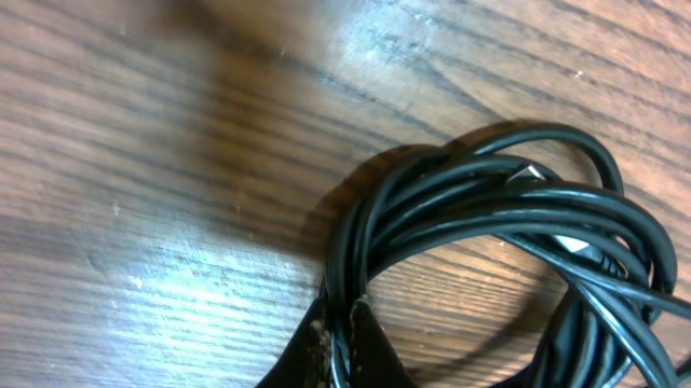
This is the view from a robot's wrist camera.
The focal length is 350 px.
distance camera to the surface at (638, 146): 11 cm
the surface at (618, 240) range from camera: 11 cm
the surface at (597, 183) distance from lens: 12 cm
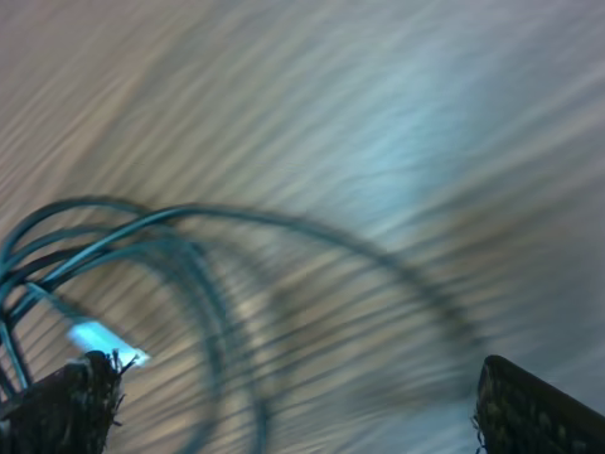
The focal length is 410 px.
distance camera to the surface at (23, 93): 22 cm
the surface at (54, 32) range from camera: 21 cm
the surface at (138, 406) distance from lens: 21 cm
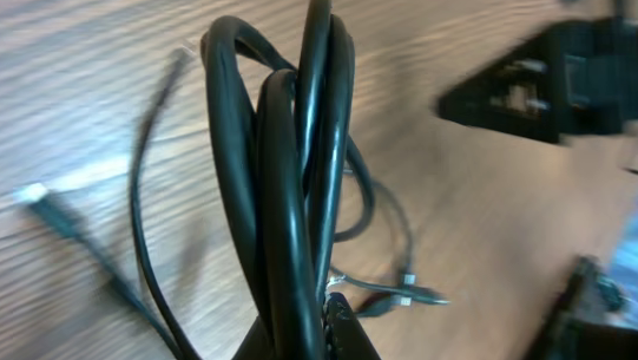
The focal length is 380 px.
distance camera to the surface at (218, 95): 7 cm
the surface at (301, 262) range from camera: 6 cm
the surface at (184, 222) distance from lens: 25 cm
